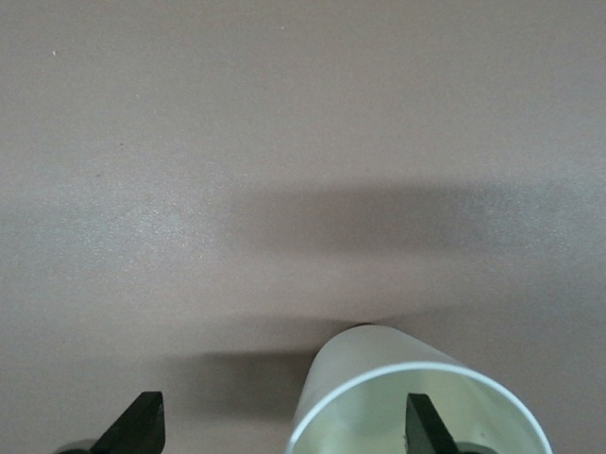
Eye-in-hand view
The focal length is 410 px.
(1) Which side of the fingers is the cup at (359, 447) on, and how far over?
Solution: Something like 3.3 cm to the right.
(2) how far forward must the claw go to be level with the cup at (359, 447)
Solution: 2.7 cm in the pointing direction.
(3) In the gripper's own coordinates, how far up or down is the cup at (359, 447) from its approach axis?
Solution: Nudge it 2.9 cm down.
